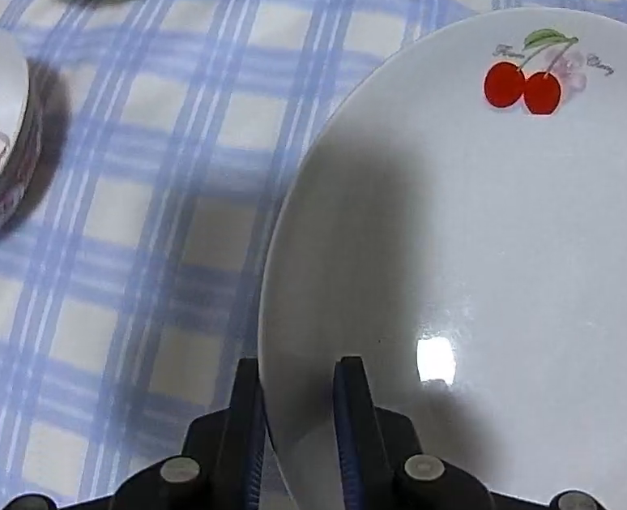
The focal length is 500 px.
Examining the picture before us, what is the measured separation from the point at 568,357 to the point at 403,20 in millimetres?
192

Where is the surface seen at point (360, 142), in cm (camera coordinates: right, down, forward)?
(1.3, -3.1, 13.4)

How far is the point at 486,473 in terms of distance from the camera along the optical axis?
139mm

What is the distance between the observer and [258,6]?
0.248m

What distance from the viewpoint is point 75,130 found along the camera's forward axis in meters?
0.225

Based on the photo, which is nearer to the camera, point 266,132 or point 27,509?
point 27,509

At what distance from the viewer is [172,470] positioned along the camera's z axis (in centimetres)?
7.6

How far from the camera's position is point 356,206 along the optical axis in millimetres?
138

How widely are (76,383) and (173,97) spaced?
142 mm

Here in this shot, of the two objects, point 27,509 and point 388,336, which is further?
point 388,336

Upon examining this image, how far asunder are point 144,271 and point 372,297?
11.2 centimetres

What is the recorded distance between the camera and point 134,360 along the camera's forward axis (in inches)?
7.73

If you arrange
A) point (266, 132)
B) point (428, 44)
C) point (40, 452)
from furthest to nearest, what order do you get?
point (266, 132) → point (40, 452) → point (428, 44)

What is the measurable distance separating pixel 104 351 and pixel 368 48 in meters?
0.193

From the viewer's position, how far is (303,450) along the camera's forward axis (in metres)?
0.116

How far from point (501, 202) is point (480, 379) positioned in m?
0.056

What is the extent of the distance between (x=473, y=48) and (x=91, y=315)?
182mm

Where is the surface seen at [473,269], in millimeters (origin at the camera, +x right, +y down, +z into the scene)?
(50, 5, 150)

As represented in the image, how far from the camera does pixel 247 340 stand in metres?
0.200

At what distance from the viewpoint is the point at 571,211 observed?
0.496ft

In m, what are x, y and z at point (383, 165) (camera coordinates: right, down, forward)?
(0.020, -0.025, 0.140)

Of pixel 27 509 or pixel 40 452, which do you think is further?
pixel 40 452

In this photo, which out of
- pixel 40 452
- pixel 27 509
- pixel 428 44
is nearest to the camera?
pixel 27 509
